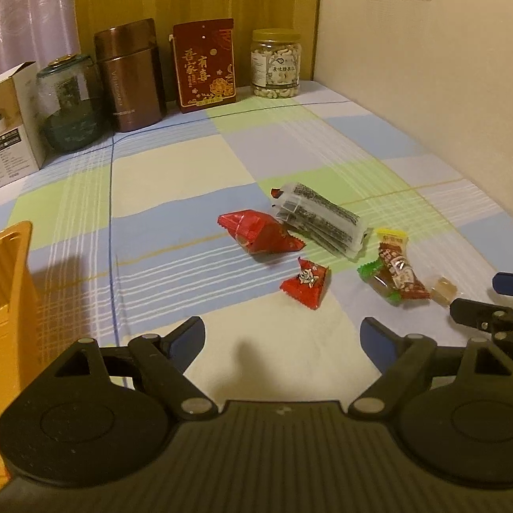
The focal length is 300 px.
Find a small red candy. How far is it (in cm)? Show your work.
Position in the image: (254, 230)
Edges: (246, 249), (273, 217)
Size in the image = √((273 - 246)² + (249 - 217)²) = 42 px
True size ≈ 3.4 cm
Distance = focal length × true size / size in the image = 300 × 3.4 / 42 = 24.3 cm
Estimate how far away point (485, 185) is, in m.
0.343
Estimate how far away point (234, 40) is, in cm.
48.6
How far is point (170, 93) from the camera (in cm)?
48.1
